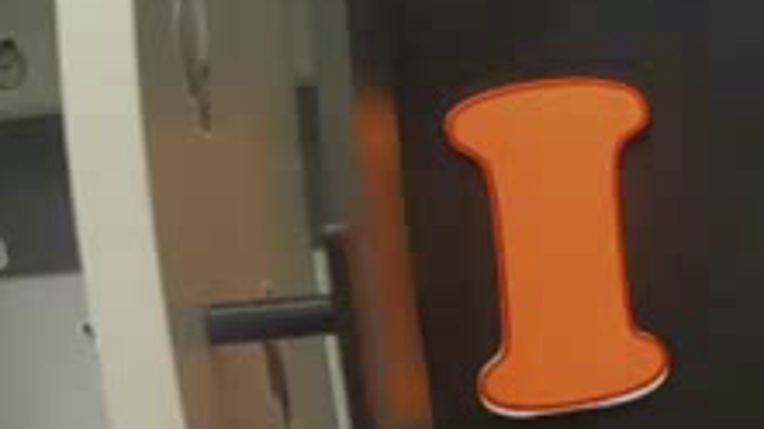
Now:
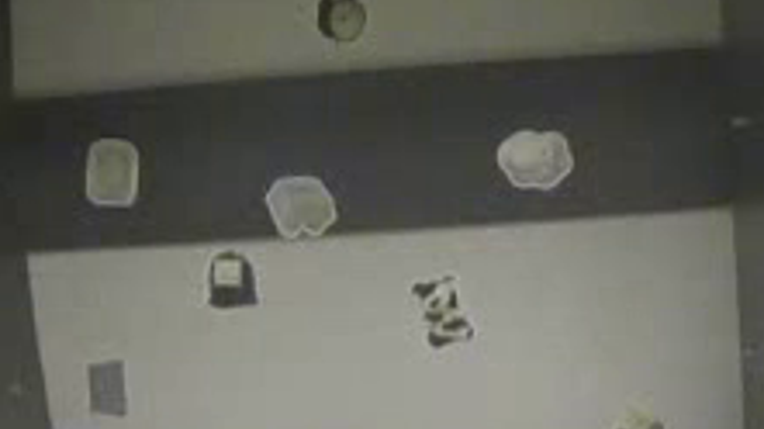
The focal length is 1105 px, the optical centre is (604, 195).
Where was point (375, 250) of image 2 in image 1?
[43, 292]
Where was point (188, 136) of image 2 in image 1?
out of view
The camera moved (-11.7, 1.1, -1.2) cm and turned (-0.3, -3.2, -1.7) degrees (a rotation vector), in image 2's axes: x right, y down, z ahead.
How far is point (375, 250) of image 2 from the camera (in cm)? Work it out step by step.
In image 1: (43, 292)
Lens distortion: too large to triangulate
Depth by eye ~ 44.6 cm
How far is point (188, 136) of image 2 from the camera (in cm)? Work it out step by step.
In image 1: out of view, so can't triangulate
Depth by eye ~ 43.1 cm
